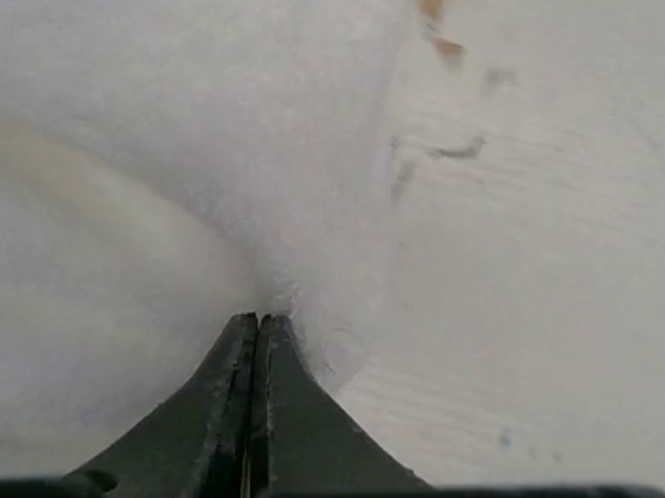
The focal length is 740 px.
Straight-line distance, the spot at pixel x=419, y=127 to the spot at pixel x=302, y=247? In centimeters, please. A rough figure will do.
My estimate is 5 cm.
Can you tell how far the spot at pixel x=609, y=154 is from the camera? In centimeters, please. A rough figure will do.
It's roughly 22 cm from the lens.
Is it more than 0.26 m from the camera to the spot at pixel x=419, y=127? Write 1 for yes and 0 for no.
0
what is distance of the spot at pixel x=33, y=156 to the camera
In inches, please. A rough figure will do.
Roughly 7 in.
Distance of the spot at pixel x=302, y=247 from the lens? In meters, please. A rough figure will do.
I'd estimate 0.19 m.
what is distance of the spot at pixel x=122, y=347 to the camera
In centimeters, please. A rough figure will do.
I'd estimate 19 cm.
